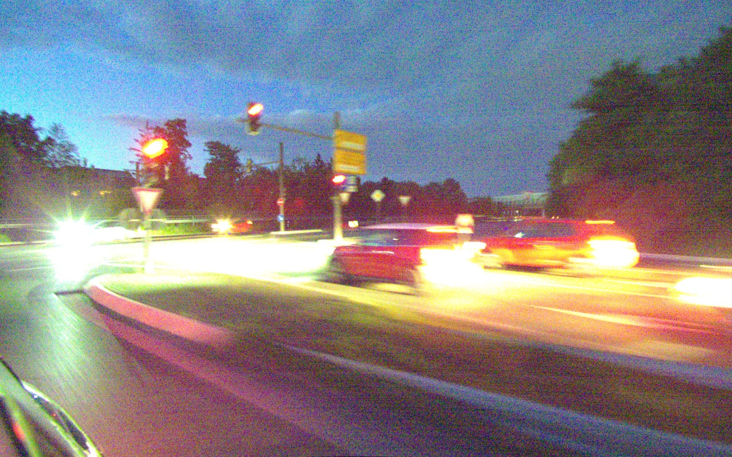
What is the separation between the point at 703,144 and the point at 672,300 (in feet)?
53.8

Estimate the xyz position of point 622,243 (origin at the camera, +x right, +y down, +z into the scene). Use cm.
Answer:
(643, 39, 933)

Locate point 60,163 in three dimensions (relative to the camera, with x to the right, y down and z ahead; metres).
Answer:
(-42.36, -8.71, 53.74)

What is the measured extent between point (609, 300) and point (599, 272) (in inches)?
94.1

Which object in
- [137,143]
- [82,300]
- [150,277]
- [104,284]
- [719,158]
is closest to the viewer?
[82,300]

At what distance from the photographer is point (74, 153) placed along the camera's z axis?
5268cm

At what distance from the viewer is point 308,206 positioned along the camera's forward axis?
64.2 meters

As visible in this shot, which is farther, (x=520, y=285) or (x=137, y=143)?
(x=137, y=143)

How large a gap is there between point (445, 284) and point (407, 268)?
2.73ft

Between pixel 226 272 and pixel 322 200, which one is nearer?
pixel 226 272

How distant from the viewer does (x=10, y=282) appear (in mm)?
9747

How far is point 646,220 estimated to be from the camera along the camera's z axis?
2020 centimetres

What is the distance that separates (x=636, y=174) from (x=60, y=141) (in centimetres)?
6629

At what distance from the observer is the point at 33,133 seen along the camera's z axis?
5217 cm

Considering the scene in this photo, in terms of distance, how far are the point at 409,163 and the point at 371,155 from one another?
221 inches

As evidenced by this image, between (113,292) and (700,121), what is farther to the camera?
(700,121)

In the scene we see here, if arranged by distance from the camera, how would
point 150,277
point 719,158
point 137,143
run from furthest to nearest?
point 137,143, point 719,158, point 150,277

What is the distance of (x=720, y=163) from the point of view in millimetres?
18990

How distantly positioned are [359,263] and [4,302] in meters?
7.03

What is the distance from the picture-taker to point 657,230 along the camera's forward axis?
65.1 feet

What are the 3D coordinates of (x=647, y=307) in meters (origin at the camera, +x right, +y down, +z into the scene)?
(4.89, 1.34, 6.47)

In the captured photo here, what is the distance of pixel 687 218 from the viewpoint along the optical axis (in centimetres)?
1859

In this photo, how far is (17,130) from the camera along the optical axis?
165 feet
